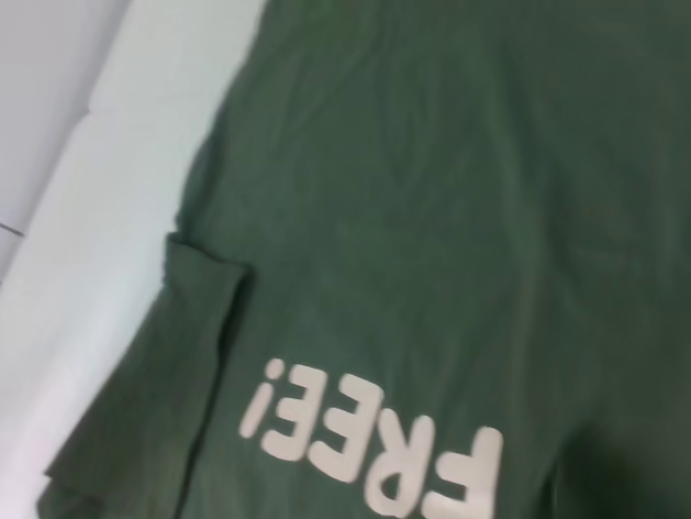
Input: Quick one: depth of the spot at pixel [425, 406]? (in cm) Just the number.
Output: 33.0
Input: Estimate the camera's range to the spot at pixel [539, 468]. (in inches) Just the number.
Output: 11.1
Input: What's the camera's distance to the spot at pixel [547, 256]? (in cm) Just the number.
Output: 32.1
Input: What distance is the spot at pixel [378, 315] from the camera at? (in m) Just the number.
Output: 0.373
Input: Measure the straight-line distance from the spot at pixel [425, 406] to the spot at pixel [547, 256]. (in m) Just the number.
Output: 0.094
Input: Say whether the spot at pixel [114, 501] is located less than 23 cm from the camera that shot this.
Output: No
